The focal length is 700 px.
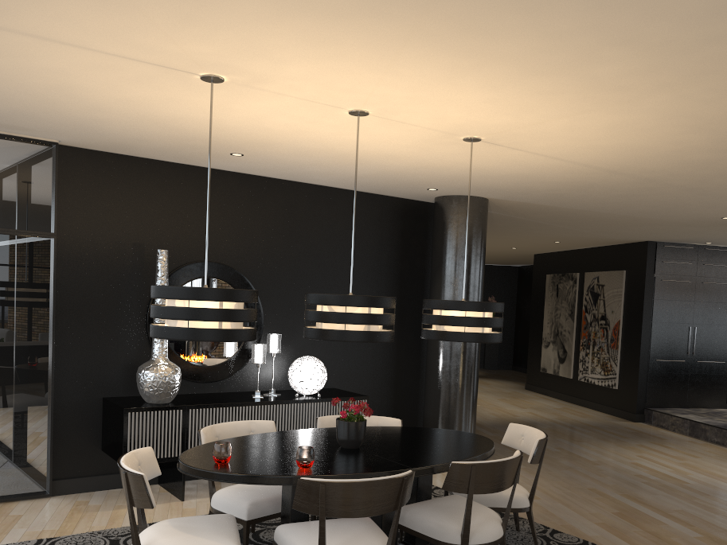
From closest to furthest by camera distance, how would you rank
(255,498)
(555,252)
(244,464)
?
(244,464) < (255,498) < (555,252)

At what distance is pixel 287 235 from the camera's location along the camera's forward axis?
6.65 metres

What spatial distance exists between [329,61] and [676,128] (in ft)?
7.10

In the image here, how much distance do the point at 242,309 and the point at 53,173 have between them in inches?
111

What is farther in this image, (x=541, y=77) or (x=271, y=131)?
(x=271, y=131)

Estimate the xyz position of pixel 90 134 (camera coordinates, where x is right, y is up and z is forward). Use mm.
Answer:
(-1944, 972, 5146)

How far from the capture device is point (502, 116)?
162 inches

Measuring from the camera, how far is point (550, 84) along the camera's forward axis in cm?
351

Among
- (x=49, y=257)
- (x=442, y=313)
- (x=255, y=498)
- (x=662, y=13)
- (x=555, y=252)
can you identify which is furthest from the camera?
(x=555, y=252)

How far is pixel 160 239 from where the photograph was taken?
5.96 meters

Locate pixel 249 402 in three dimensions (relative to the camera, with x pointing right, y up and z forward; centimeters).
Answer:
(-94, -108, 575)

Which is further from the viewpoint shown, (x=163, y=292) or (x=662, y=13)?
(x=163, y=292)

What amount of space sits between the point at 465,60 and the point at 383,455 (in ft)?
6.98

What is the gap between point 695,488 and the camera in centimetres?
654

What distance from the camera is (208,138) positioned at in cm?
506

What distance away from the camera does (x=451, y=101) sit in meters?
3.88

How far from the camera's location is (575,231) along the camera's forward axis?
985cm

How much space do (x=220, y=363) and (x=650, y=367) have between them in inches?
278

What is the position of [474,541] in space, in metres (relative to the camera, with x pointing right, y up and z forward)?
(0.62, -1.50, 3.78)

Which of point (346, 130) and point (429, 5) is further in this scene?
point (346, 130)

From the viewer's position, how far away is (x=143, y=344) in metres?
5.85

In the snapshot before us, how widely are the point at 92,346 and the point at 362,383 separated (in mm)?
2688

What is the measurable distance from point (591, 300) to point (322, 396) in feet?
23.1
